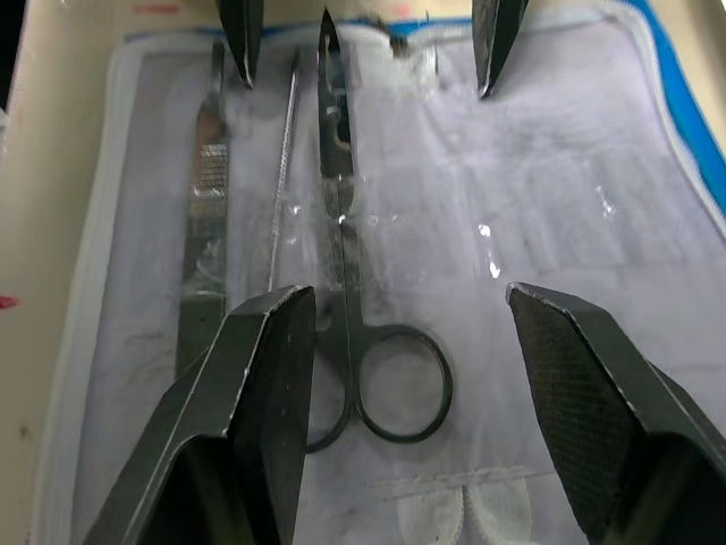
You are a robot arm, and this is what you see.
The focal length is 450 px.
The distance between the lens and the scissors at pixel (353, 284) is 11.4 cm.
distance from the scissors at pixel (353, 284) to pixel (72, 133) is roughly 10.4 cm
Of pixel (25, 186) and pixel (440, 497), the one nearer the lens is pixel (440, 497).
Measured point to point, pixel (25, 186) and pixel (440, 497) are 14.3 cm apart.
The depth of pixel (411, 506) is 9.6 cm.
The distance from pixel (323, 293) to pixel (136, 204) is 5.8 cm.
